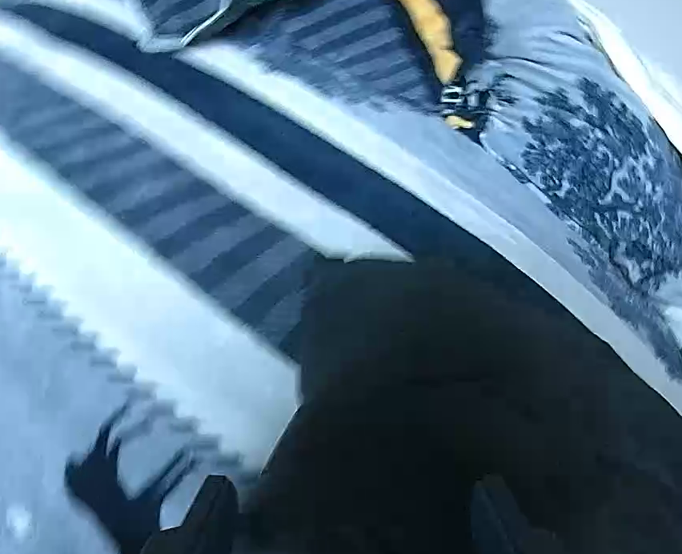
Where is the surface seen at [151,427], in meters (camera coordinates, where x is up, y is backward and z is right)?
(-0.062, -0.191, -0.081)

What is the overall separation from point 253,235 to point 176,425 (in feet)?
0.480

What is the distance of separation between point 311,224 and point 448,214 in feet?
0.561

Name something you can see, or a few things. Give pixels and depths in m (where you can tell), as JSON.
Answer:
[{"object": "yellow strap", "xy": [432, 18], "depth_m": 0.602}, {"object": "large black padded jacket", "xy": [455, 386]}, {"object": "blue tree-print quilt", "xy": [616, 184], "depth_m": 0.599}]

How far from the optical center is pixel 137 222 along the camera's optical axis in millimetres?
275

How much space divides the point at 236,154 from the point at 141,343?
200 millimetres

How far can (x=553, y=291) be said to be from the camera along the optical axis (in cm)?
46.4

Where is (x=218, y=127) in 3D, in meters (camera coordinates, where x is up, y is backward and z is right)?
(0.128, -0.391, -0.101)

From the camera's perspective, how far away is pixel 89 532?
0.485ft

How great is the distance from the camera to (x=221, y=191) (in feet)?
1.083

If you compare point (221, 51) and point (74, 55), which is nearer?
point (74, 55)

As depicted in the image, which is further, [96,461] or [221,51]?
[221,51]

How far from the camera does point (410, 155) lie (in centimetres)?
52.3

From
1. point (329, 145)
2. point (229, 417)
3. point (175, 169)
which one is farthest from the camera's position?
point (329, 145)

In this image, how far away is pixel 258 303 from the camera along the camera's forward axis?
0.893 ft

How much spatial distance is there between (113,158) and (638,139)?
0.638 metres

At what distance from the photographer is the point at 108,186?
0.284 meters

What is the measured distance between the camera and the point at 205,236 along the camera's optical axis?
292mm
